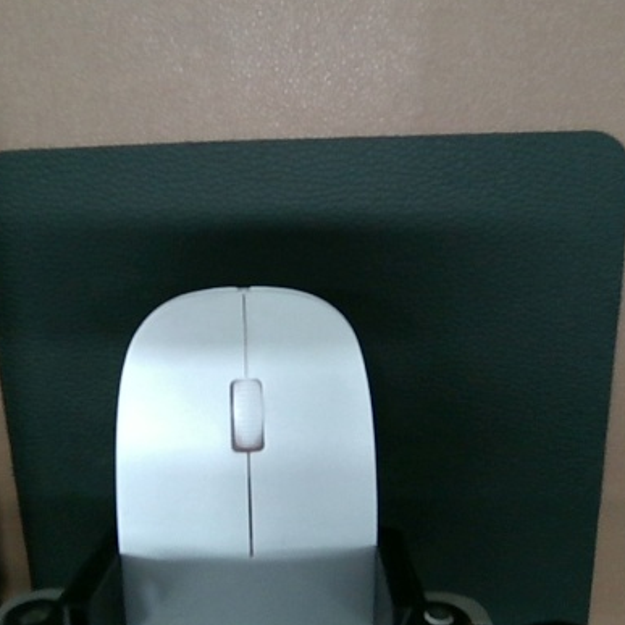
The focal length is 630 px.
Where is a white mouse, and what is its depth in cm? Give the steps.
Position in the image: (246, 467)
Edges: (117, 494), (375, 494)
Span in pixels = 375 − 117 = 258 px
Physical span ≈ 5.6 cm
Depth = focal length × physical span ÷ span in pixels = 630 × 5.6 ÷ 258 = 13.7 cm
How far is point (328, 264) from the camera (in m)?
0.158
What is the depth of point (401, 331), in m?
0.162
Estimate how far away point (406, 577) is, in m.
0.129
